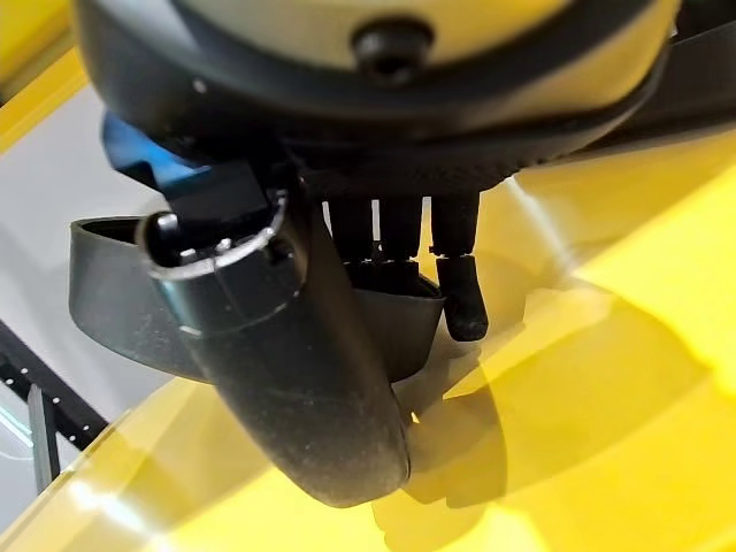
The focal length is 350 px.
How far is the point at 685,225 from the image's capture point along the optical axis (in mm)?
133

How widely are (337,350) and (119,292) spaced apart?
0.07 metres

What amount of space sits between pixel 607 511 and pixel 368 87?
0.10 metres

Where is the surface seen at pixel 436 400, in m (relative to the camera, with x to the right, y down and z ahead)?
(0.027, 0.044, 0.136)

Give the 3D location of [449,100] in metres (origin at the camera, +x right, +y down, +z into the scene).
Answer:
(0.011, -0.026, 0.049)

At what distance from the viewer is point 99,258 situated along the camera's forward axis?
9.1 centimetres

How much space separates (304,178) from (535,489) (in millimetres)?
97

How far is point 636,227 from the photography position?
5.84 inches

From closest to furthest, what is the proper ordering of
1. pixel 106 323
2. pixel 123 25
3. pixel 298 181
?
1. pixel 123 25
2. pixel 298 181
3. pixel 106 323

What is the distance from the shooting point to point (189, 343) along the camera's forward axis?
61 millimetres

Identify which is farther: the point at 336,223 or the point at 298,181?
the point at 336,223

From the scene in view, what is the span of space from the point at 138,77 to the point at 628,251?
166 mm

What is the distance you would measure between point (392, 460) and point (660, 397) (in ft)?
0.24

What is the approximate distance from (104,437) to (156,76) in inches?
25.02

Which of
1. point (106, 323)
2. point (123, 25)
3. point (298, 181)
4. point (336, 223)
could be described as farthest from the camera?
point (336, 223)

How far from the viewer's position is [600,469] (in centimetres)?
8.8

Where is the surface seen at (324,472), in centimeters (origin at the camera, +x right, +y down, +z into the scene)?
(-0.9, 4.2, 7.8)

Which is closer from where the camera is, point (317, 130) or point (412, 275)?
point (317, 130)

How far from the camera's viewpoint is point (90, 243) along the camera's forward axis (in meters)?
0.09

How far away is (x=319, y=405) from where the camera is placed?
68 mm

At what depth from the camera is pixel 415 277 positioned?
14.4 centimetres

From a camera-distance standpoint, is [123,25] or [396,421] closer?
[123,25]

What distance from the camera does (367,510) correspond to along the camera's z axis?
11.1 cm
